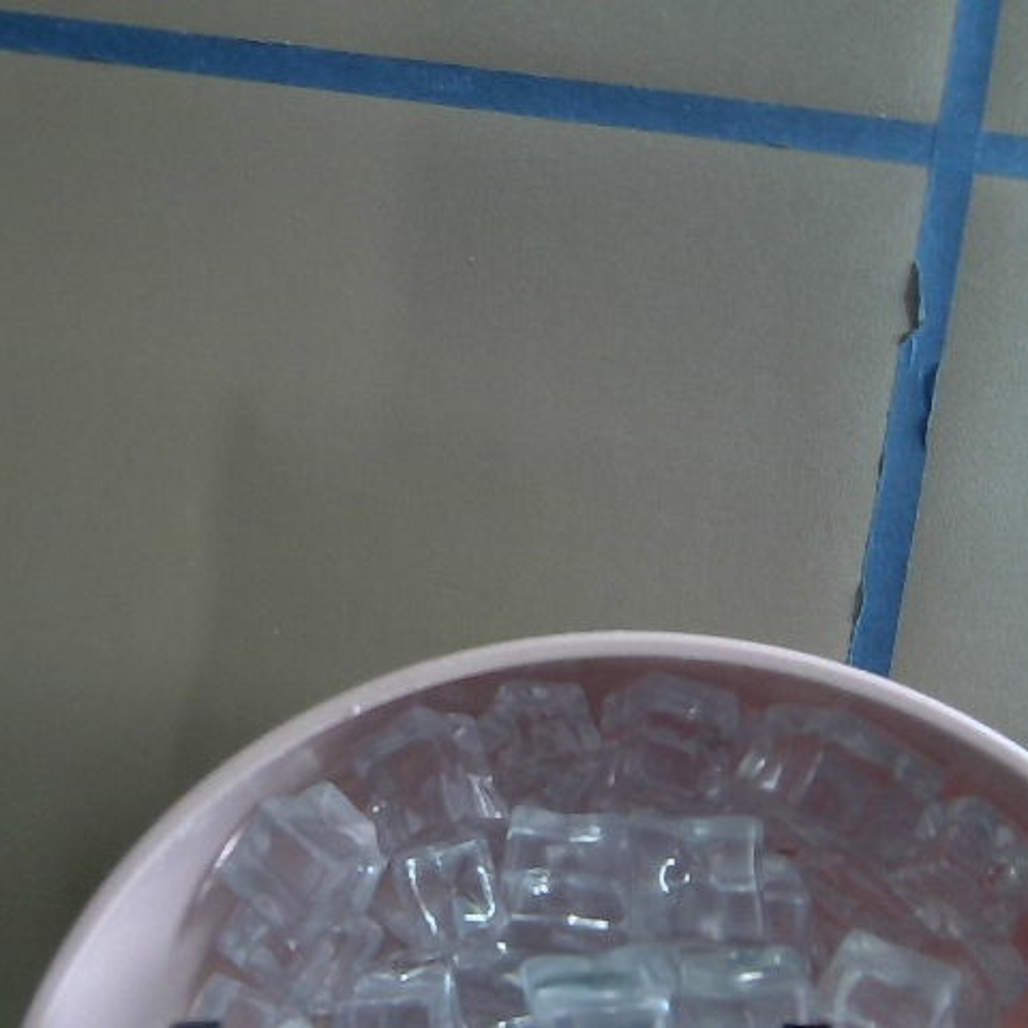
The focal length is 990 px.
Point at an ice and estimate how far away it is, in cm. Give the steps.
Position in the image: (307, 862)
Edges: (257, 911), (357, 811)
Apparent size = sqrt((357 - 257)**2 + (911 - 811)**2) = 141 px
Actual size ~ 2.7 cm
Distance = focal length * actual size / apparent size = 990 * 2.7 / 141 = 19.0 cm
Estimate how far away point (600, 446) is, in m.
0.24
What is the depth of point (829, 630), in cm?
23.9
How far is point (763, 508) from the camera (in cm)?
24.0
